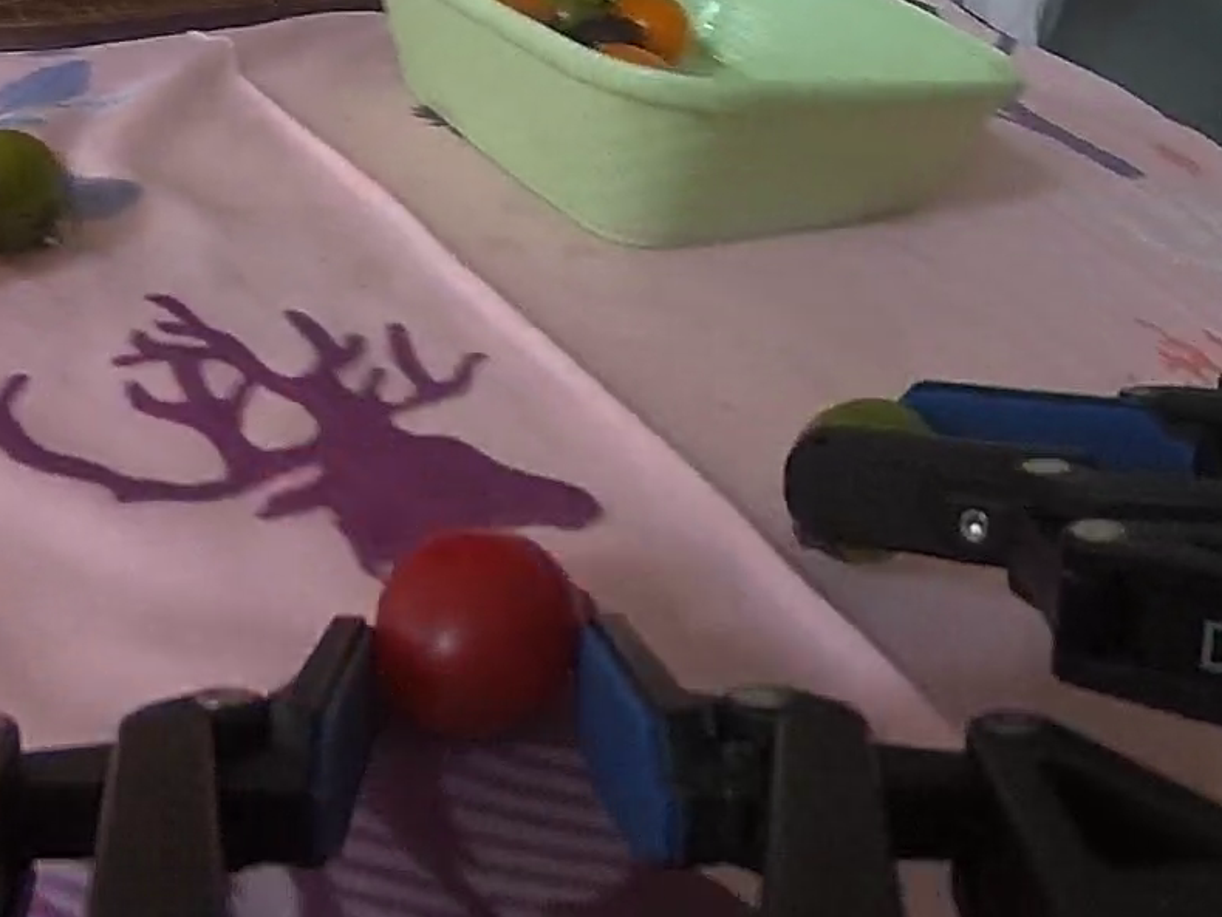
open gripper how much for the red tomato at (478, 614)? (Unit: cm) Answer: about 2.6 cm
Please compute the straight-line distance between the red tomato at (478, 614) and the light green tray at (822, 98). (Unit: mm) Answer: about 177 mm
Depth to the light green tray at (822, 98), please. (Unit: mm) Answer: about 266 mm
